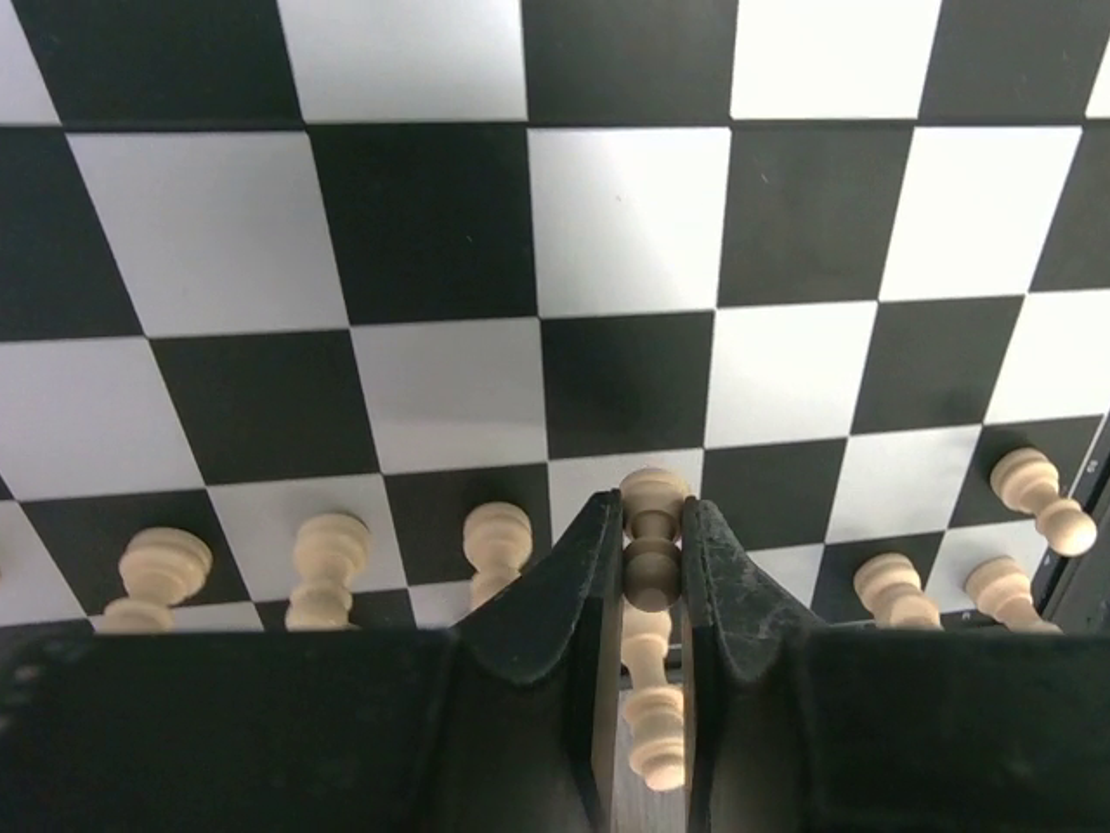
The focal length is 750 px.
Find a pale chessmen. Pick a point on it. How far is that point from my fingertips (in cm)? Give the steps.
Where the fingertips would meet: at (644, 510), depth ≈ 14.9 cm
Pale chessmen: at (1025, 476), depth ≈ 18.7 cm
Ahead = object depth - fingertip depth = 18.7 - 14.9 = 3.8 cm
Right of the fingertips ≈ 9.5 cm
Down from the fingertips ≈ -0.4 cm
Total distance = √(ahead² + right² + down²) = √(3.8² + 9.5² + (-0.4)²) = 10.2 cm
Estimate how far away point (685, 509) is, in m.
0.13
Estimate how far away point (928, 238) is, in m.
0.15
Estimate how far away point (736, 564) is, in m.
0.10
